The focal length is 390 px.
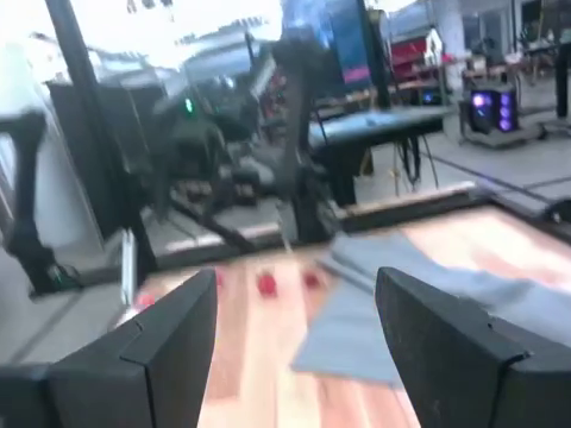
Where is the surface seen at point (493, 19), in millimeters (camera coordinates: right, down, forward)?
(2615, -2460, 5024)

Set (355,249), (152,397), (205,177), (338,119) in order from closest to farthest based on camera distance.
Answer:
(152,397) → (205,177) → (355,249) → (338,119)

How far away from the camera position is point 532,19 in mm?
4772

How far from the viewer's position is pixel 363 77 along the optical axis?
107.9 centimetres

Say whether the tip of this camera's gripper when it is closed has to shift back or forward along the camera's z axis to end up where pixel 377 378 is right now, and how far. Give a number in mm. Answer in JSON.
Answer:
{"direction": "forward", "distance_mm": 304}

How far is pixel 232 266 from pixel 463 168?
3.956 meters

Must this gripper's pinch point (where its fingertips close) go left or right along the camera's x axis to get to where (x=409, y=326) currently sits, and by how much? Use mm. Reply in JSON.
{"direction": "right", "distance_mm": 24}

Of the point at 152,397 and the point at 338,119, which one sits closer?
the point at 152,397

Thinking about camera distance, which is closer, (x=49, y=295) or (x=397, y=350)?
(x=397, y=350)

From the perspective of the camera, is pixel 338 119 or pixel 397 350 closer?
pixel 397 350

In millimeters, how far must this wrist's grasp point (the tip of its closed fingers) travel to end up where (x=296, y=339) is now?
425

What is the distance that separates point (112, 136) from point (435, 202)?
0.678m

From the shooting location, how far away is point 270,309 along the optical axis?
0.593 m

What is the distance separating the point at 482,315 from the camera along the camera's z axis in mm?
77

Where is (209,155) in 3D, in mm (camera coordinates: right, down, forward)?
(-113, -87, 567)

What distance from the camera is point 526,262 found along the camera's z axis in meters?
0.577

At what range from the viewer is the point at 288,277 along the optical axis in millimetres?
686

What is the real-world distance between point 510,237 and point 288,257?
38.5 cm

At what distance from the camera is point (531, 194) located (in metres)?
3.146

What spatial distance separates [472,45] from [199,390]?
6163 millimetres

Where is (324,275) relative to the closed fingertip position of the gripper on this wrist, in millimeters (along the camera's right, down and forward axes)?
(61, 85, 553)

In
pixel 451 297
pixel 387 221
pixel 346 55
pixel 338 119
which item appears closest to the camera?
pixel 451 297

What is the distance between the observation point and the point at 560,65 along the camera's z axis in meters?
4.541

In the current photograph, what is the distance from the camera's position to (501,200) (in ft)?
2.566

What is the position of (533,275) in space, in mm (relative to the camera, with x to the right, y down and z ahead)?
(337, 84, 544)

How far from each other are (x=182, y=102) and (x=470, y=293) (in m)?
0.479

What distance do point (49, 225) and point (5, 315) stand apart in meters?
1.514
